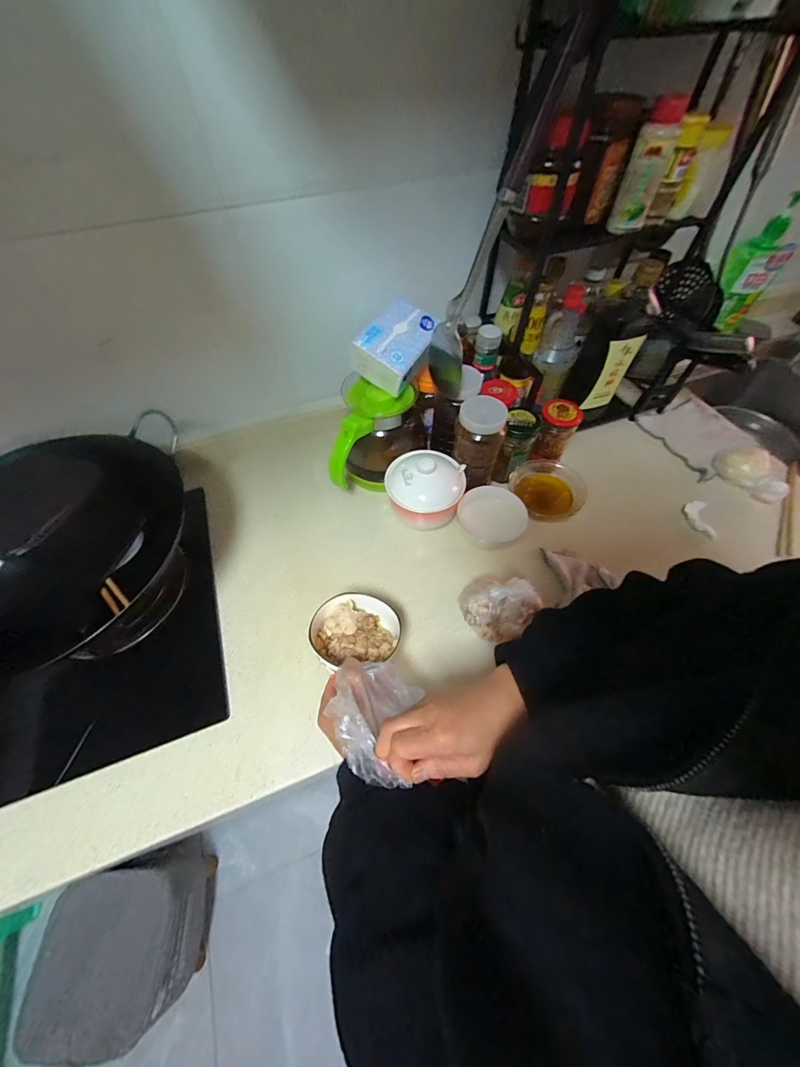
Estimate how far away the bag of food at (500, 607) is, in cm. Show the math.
Edge pixels: (458, 605), (543, 605)
Physical span ≈ 11.8 cm
Span in pixels = 543 - 458 = 85 px
Focal length ≈ 360 px
Distance from the camera = focal length * physical span / span in pixels = 360 * 11.8 / 85 = 50.0 cm
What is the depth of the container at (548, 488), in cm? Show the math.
Edge pixels: (509, 489), (586, 489)
Physical span ≈ 13.6 cm
Span in pixels = 586 - 509 = 77 px
Distance from the camera = focal length * physical span / span in pixels = 360 * 13.6 / 77 = 63.6 cm
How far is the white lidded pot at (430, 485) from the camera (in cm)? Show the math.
Edge pixels: (384, 485), (466, 485)
Physical span ≈ 13.7 cm
Span in pixels = 466 - 384 = 82 px
Distance from the camera = focal length * physical span / span in pixels = 360 * 13.7 / 82 = 60.1 cm
